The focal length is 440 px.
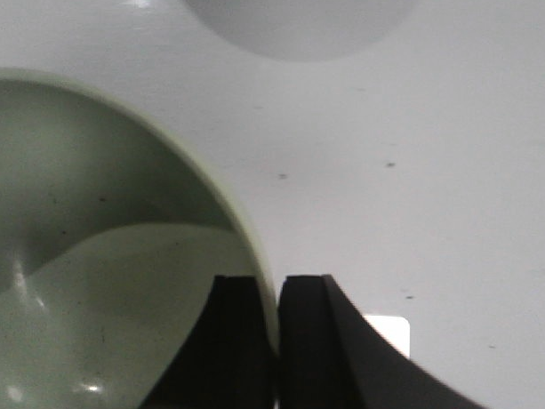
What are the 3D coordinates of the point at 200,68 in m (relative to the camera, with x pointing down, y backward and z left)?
(-0.085, -0.273, 0.045)

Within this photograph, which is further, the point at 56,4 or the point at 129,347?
the point at 56,4

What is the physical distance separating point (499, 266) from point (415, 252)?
0.05 meters

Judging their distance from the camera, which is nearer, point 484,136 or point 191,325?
point 191,325

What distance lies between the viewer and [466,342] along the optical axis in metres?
0.27

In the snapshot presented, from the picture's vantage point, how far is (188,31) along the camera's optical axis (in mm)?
273

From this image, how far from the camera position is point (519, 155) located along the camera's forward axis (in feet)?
0.89

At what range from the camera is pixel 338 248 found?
27.0 centimetres

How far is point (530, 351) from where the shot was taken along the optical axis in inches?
10.65

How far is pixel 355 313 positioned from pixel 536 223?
0.747 feet

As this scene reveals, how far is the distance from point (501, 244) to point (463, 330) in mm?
56

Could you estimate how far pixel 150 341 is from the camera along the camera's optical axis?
15.9cm

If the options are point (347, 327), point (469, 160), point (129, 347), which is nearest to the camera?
point (347, 327)

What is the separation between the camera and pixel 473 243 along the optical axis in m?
0.27

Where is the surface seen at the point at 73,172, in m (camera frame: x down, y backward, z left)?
(-0.011, -0.154, 0.070)

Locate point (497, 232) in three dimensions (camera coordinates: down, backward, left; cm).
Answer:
(1.7, -27.0, -13.6)

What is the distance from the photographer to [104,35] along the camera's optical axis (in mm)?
274

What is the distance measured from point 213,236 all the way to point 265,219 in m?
0.11

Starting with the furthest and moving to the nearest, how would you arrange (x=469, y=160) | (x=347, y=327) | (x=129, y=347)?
(x=469, y=160)
(x=129, y=347)
(x=347, y=327)

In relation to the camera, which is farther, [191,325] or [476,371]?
[476,371]

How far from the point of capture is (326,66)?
0.889 ft

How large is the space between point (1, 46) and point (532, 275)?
359 millimetres

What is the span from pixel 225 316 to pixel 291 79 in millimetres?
206
